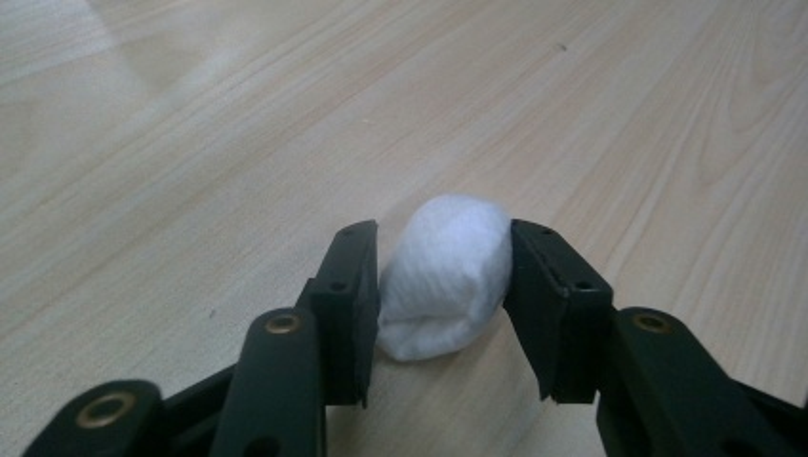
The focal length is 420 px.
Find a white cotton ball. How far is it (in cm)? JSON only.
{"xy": [446, 271], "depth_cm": 8.8}
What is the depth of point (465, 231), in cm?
9.3
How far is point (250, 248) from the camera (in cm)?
11.9
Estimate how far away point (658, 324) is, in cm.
6.8
